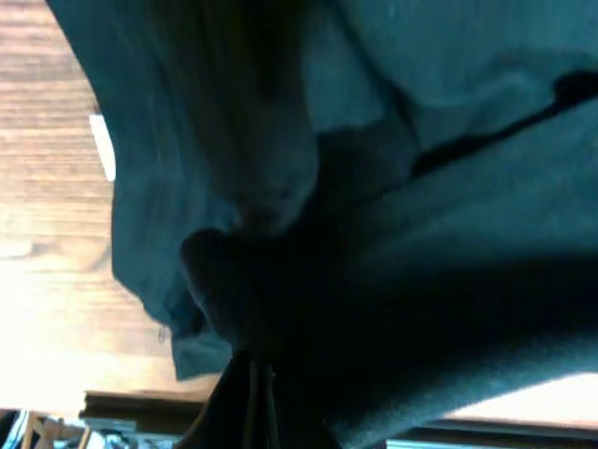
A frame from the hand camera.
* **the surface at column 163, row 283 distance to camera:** 19.0 cm.
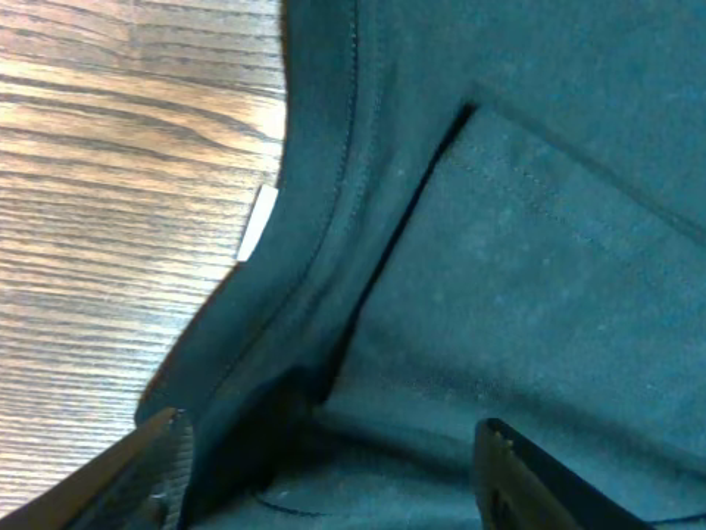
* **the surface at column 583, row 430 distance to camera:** 19.5 cm.
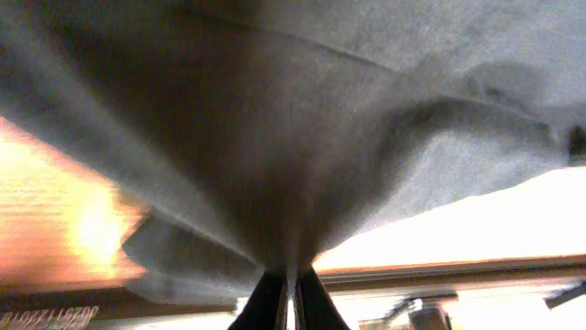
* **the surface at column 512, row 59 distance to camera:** 10.2 cm.
